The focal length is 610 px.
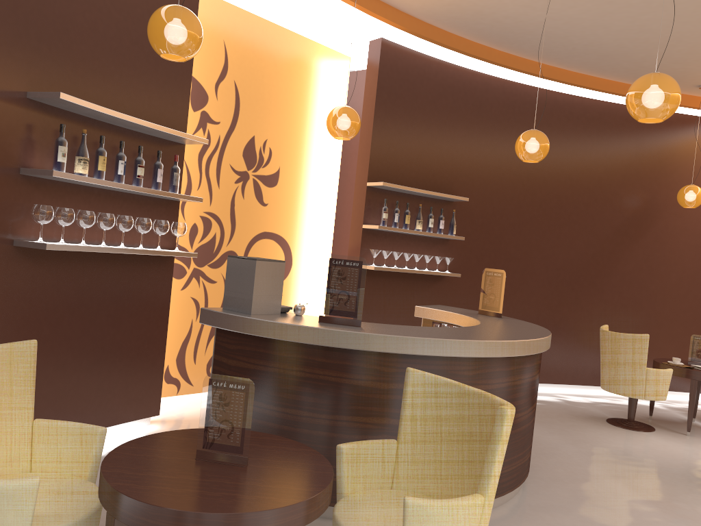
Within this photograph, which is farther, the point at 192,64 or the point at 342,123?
the point at 342,123

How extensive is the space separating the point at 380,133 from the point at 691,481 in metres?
4.24

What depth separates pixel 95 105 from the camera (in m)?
3.71

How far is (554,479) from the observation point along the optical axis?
4.53 meters

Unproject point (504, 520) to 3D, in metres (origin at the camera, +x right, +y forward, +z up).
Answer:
(0.94, 3.72, -1.57)

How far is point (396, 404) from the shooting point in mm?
3457

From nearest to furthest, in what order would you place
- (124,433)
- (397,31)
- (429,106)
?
(124,433)
(397,31)
(429,106)

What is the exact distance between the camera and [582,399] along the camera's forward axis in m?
7.53

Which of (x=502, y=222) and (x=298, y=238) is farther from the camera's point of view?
(x=502, y=222)

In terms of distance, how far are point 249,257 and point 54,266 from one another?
1.27 m

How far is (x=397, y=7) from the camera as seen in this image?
19.8 ft

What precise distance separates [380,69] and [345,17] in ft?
2.08

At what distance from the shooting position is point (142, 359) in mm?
4600

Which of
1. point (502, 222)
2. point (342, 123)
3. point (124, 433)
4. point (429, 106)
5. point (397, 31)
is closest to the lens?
point (124, 433)

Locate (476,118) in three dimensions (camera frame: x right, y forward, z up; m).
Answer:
(1.49, 7.19, 1.71)

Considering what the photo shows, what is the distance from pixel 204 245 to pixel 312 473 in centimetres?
389

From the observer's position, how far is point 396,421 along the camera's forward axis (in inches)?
136

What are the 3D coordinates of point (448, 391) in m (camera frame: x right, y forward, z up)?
(0.45, 2.82, -0.60)

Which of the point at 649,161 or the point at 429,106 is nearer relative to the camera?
the point at 429,106

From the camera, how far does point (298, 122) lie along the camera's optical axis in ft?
21.7

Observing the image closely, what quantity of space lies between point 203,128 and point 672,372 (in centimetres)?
527

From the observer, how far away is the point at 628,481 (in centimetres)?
465

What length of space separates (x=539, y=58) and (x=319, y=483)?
246 inches
